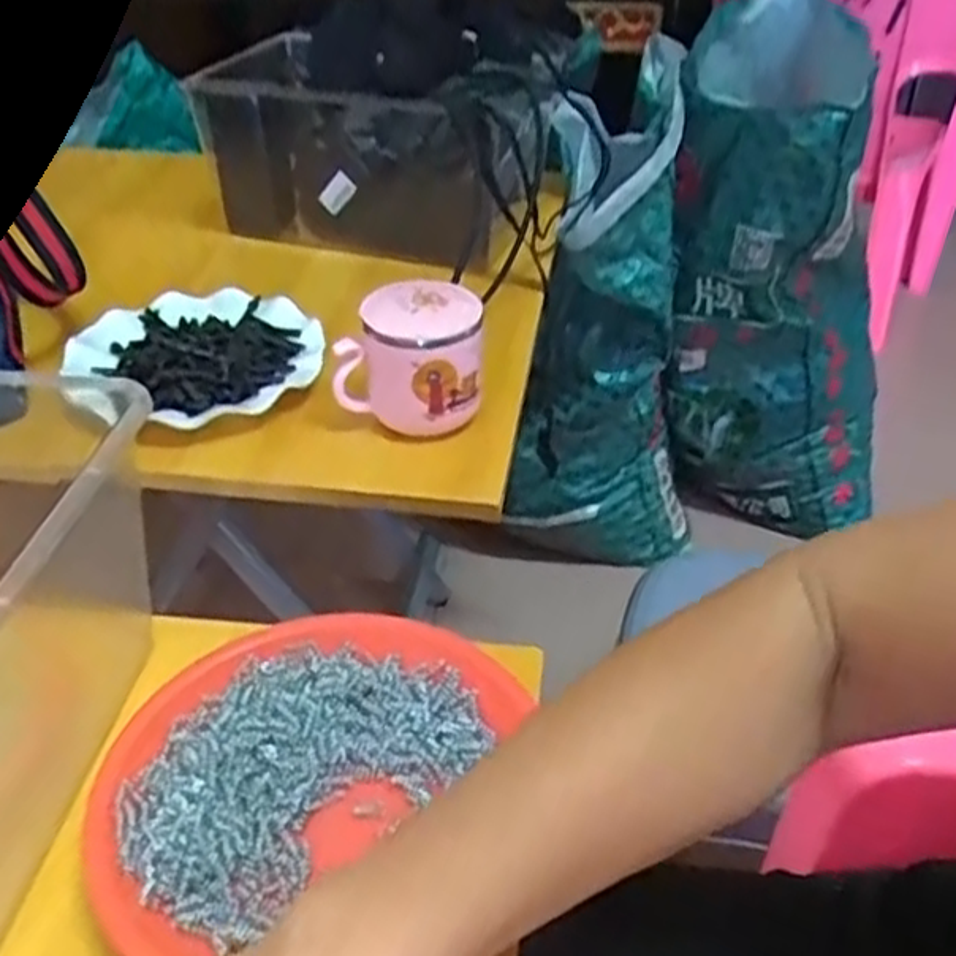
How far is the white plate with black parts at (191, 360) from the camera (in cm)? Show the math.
Edges: (61, 365), (325, 348)
True span ≈ 19.5 cm
Span in the image = √((325 − 61)² + (365 − 348)²) = 265 px
Focal length ≈ 970 px
Distance = focal length × true span / span in the image = 970 × 19.5 / 265 = 71.4 cm
